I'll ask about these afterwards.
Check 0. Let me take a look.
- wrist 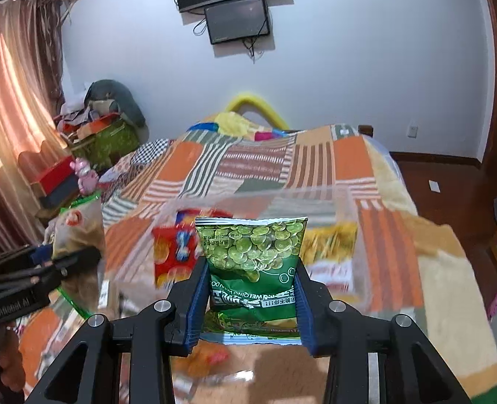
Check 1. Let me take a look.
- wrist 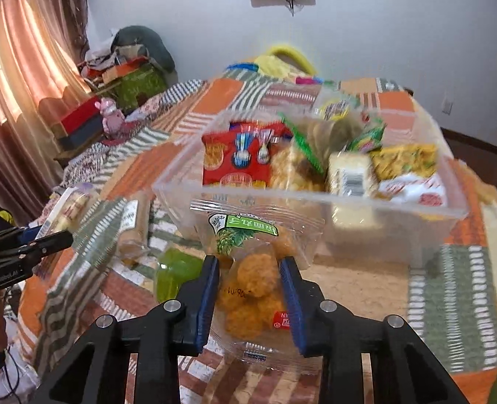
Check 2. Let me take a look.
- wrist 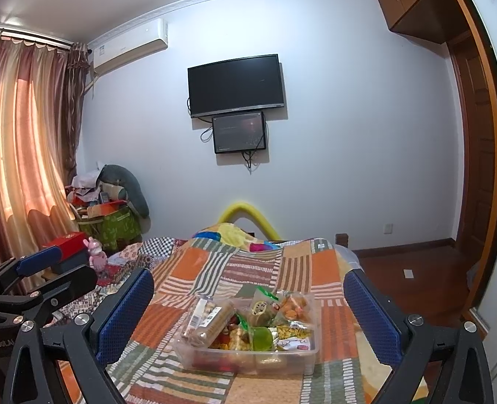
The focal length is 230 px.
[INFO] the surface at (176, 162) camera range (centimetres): 182.3
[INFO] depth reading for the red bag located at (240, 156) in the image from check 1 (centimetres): 21.9
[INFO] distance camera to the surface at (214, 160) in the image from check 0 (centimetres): 66.4
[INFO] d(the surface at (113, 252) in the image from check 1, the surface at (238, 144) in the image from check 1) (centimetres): 21.8
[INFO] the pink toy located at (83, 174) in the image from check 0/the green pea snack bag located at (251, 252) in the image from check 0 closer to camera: green pea snack bag
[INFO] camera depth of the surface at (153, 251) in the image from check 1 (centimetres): 23.5
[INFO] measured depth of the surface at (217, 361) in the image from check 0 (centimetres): 16.1
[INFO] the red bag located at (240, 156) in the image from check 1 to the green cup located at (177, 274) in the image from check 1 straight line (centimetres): 12.3
